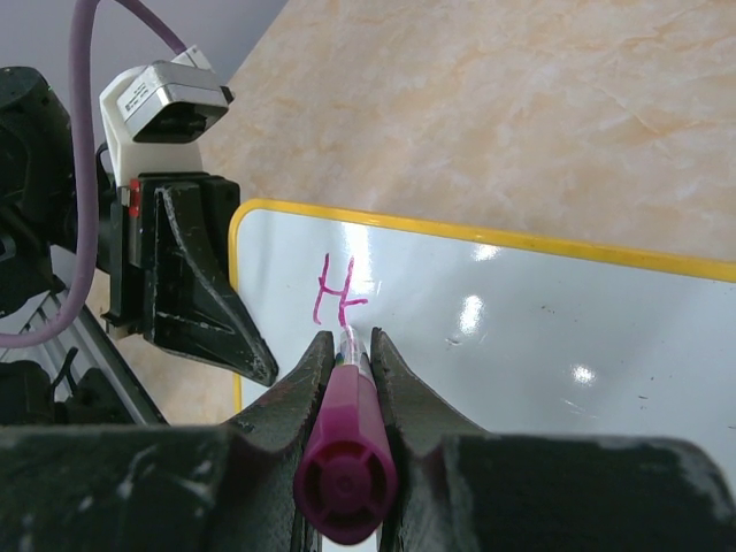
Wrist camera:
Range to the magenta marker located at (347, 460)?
Around 7.6 cm.
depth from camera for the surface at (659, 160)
Around 33.4 cm.
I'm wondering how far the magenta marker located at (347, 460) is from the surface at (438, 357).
Around 12.5 cm.
